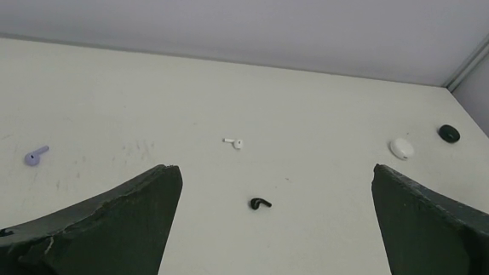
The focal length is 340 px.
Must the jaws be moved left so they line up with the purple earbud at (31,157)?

yes

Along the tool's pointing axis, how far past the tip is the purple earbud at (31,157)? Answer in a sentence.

In the pointing direction, the distance still to close between the jaws and the purple earbud at (31,157) is 15.3 centimetres.

